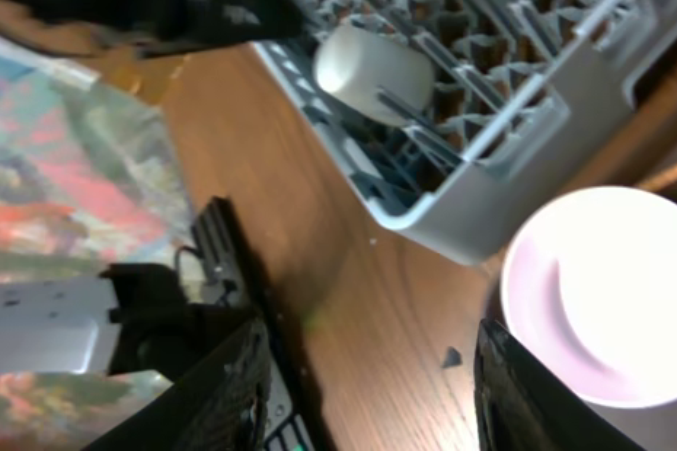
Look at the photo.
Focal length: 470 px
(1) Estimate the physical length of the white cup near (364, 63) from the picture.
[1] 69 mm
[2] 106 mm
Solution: 2
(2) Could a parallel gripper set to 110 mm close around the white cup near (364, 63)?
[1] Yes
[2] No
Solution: 1
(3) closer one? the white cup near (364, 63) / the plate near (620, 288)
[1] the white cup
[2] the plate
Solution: 2
